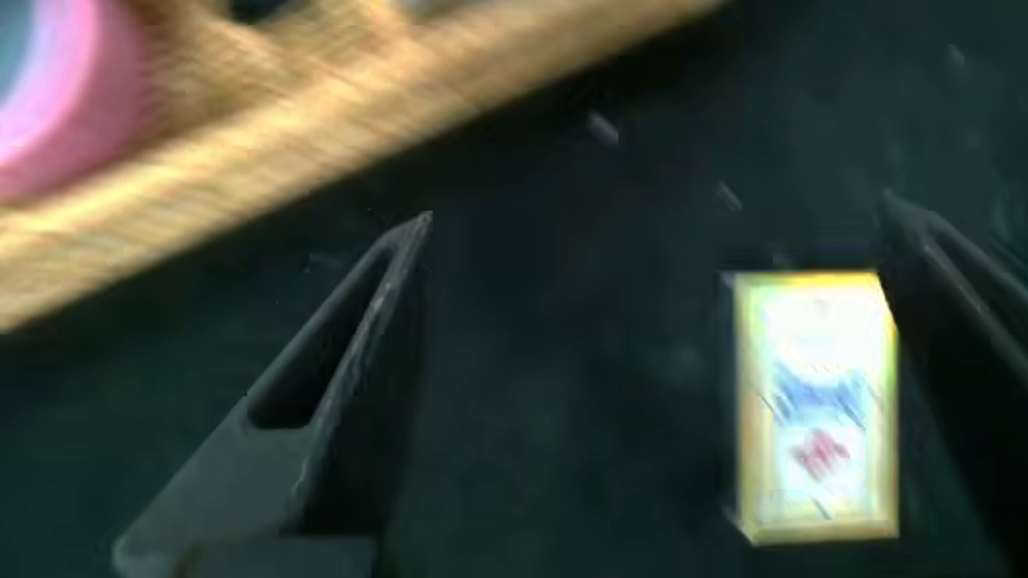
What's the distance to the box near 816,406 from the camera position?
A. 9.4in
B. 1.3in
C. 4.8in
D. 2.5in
A.
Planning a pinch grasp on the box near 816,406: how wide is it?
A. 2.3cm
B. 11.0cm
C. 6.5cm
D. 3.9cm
C.
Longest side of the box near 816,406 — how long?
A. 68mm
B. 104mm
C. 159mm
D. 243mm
B.
